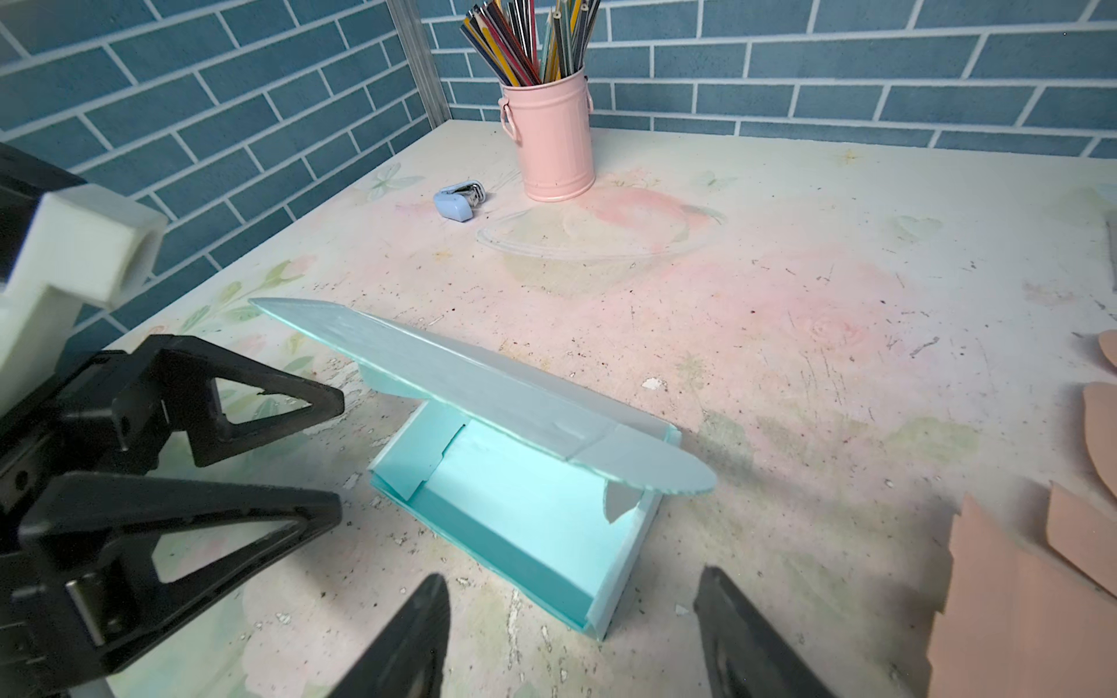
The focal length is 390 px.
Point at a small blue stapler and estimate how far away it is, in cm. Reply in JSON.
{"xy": [455, 199], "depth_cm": 47.3}
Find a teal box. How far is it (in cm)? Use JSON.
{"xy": [529, 466], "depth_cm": 26.3}
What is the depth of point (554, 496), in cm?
24.7
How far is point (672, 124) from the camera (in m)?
0.588
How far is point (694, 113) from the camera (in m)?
0.563
